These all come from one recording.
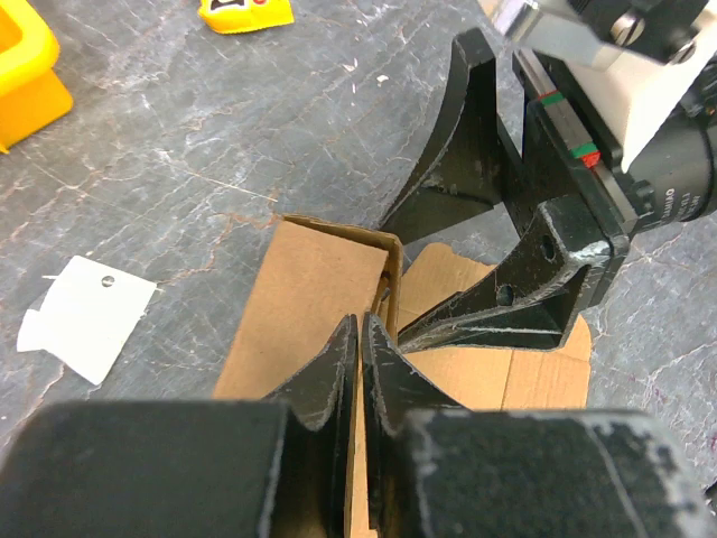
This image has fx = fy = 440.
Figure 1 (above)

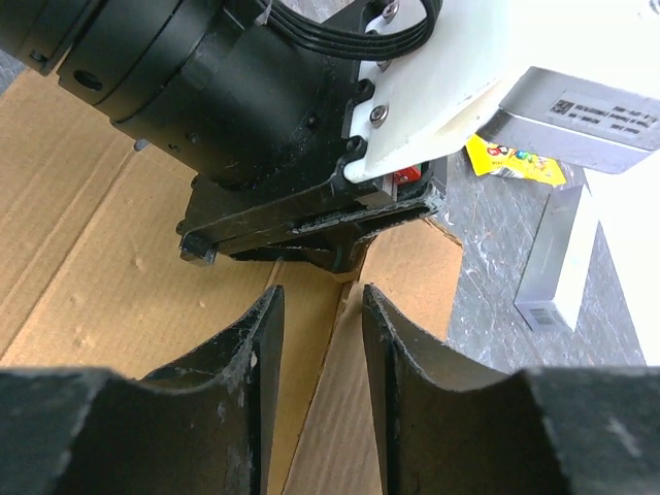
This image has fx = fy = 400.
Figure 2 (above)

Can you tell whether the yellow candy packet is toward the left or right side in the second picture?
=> right
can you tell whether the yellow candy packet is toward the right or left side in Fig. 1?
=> left
